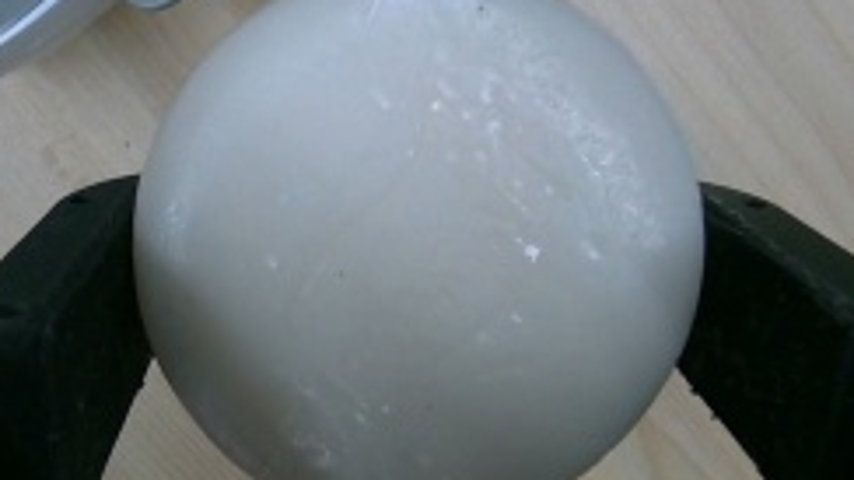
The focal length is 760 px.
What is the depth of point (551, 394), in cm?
7.2
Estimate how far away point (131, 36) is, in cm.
19.2
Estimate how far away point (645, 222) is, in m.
0.073
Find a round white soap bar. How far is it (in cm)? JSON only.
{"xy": [418, 236], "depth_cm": 7.1}
